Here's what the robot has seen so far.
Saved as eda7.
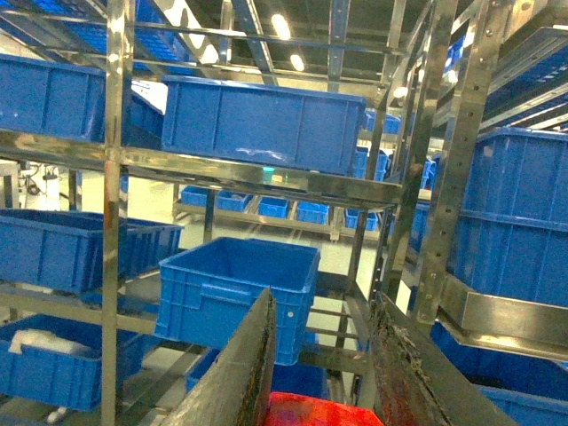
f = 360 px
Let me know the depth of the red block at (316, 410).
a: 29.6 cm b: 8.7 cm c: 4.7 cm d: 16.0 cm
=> b
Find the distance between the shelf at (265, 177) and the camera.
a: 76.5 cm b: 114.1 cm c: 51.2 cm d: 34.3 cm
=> a
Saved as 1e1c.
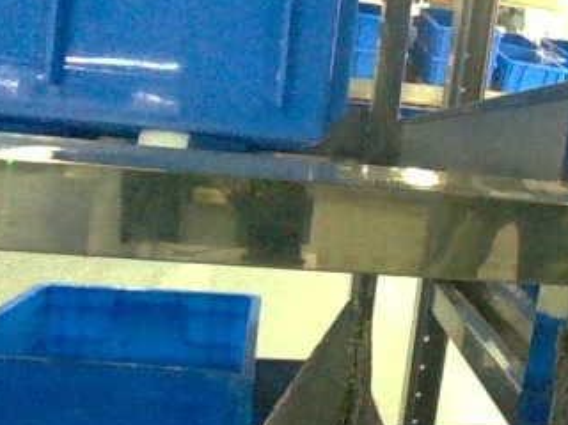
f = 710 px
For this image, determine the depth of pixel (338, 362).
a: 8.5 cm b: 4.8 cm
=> a
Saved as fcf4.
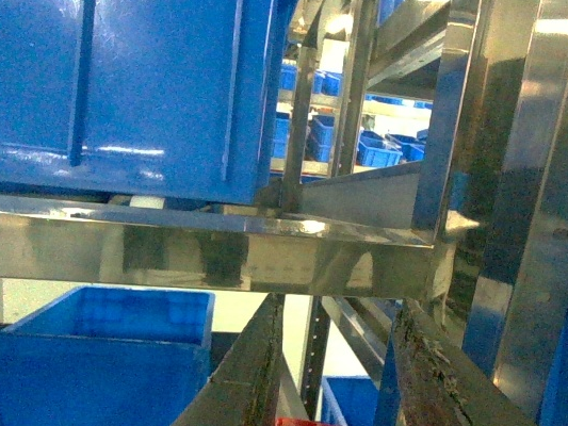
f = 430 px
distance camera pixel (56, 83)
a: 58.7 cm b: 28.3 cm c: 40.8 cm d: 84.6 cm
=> b
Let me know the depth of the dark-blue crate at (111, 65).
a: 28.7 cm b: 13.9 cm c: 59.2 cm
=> a
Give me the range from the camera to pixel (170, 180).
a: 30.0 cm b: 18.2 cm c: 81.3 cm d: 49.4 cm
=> a
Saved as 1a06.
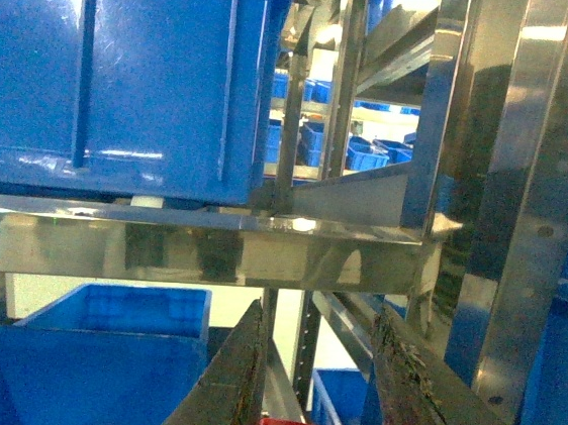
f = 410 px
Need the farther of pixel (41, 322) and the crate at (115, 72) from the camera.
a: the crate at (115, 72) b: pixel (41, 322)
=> b
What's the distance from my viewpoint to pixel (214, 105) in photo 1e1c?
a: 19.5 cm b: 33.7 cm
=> b
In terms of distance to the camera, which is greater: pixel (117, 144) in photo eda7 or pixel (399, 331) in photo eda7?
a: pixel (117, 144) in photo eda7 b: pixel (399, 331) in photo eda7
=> a
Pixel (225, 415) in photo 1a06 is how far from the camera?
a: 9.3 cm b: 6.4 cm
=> b
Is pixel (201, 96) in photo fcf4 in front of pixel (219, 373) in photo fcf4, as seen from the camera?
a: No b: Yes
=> a
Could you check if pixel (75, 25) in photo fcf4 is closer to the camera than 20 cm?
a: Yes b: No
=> b
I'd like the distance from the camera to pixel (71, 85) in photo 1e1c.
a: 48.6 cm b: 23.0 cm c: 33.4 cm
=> c
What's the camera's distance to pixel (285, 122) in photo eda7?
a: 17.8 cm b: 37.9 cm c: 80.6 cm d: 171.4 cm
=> c
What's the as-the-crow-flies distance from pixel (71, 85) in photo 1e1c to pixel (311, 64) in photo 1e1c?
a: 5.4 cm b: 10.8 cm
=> b
